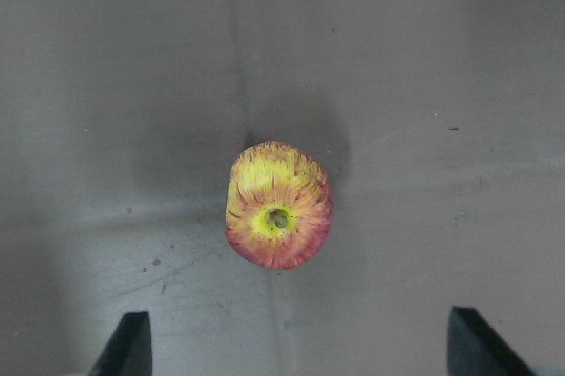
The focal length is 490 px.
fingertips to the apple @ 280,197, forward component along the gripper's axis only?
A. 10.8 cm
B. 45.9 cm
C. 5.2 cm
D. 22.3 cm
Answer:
A
